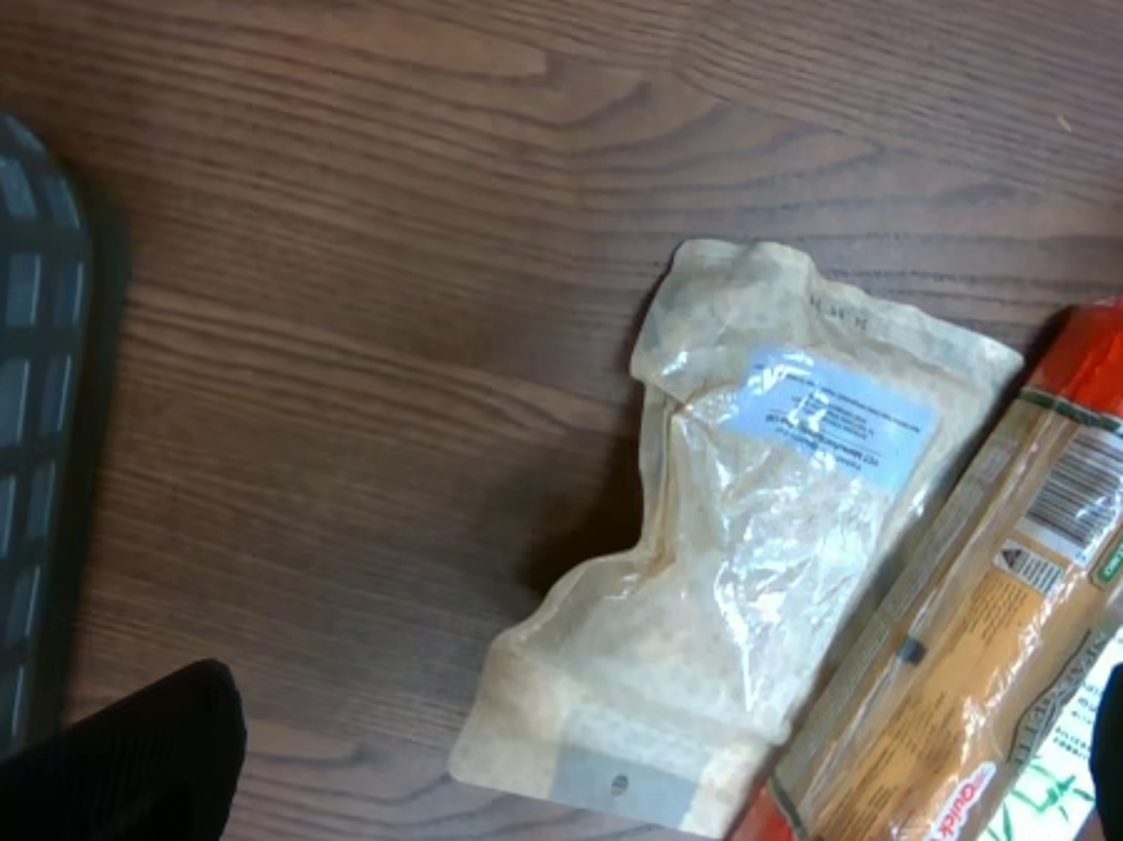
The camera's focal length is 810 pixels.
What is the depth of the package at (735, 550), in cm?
30.8
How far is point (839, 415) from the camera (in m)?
0.286
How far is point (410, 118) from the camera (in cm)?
30.4
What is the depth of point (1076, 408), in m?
0.281
